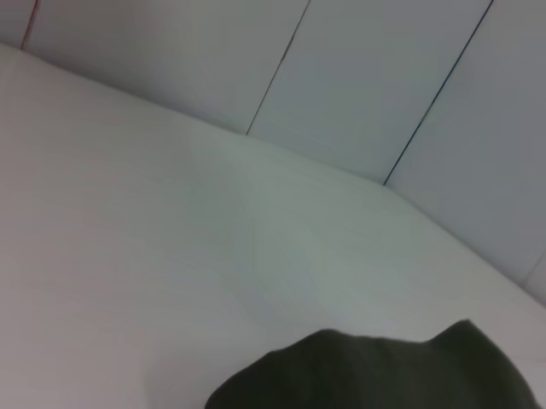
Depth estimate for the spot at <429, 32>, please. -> Around 1046 millimetres.
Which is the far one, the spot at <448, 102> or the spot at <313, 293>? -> The spot at <448, 102> is farther.
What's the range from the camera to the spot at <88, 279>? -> I'd estimate 339 millimetres.
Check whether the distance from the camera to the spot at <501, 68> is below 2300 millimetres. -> Yes
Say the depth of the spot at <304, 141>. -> It's about 1045 millimetres away.
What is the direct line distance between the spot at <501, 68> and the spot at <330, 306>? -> Around 774 millimetres, point to point.
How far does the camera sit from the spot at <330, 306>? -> Depth: 476 millimetres.
